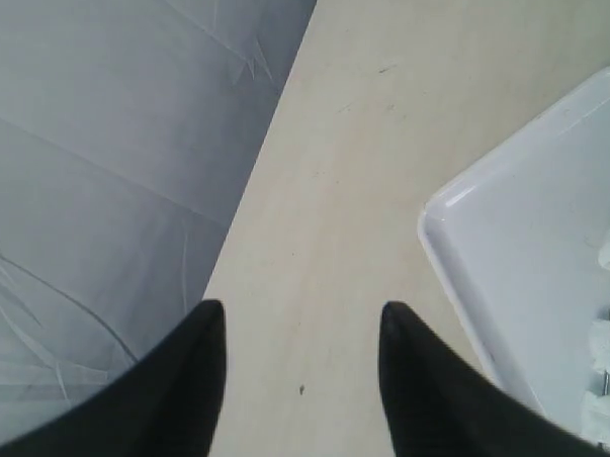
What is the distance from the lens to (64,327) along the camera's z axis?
0.630 metres

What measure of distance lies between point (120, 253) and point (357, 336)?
389mm

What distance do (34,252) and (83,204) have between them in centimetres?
7.8

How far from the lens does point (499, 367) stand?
324mm

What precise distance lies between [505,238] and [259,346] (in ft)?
0.825

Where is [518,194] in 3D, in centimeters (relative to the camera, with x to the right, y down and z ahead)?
(15.6, -2.5, 36.7)

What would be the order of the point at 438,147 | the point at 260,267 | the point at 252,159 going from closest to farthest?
1. the point at 438,147
2. the point at 260,267
3. the point at 252,159

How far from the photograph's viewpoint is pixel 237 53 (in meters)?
0.753

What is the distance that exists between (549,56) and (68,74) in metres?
0.521

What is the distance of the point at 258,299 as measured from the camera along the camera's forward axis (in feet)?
1.707

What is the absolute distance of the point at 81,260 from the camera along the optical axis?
2.078ft

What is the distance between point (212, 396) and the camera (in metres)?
0.107

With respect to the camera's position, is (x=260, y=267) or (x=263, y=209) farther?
(x=263, y=209)

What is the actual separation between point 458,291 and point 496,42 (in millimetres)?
241

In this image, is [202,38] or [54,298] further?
[202,38]

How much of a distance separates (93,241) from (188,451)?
1.989 ft

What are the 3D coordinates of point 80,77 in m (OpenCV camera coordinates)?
(-0.275, -0.185, 0.602)

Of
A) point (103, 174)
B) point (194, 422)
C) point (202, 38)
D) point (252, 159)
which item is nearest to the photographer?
point (194, 422)

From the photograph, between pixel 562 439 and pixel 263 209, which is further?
pixel 263 209

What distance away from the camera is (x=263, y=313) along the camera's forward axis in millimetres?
505

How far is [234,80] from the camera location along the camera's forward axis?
75.8cm

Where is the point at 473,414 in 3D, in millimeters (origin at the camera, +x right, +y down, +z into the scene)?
(24, 27, 74)

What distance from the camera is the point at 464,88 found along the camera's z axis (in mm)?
453
